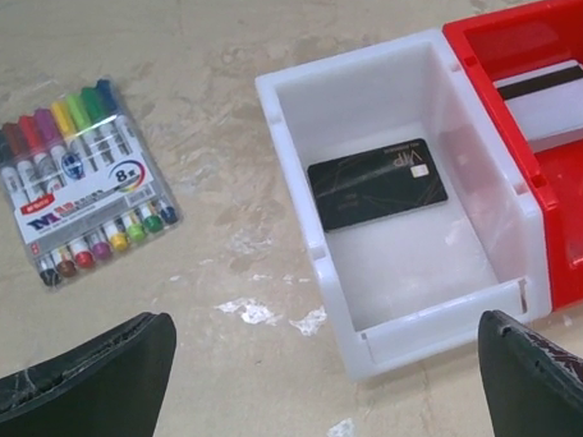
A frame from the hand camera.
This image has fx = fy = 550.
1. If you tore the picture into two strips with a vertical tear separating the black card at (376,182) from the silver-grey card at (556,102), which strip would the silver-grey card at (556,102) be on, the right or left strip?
right
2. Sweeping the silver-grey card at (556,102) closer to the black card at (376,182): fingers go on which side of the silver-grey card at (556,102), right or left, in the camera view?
right
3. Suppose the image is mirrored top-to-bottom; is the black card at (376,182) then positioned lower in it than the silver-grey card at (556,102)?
no
